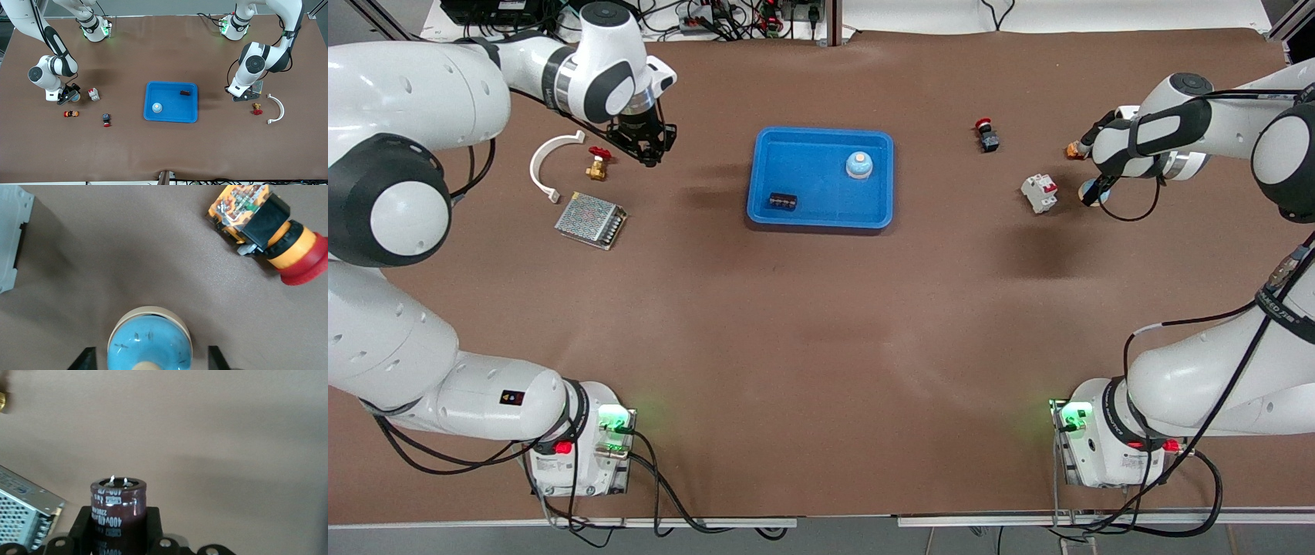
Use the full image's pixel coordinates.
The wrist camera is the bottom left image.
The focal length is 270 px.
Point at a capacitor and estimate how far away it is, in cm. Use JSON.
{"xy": [118, 527], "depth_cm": 13.1}
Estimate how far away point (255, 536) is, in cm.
28.1
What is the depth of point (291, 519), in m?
0.271
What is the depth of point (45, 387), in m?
0.291
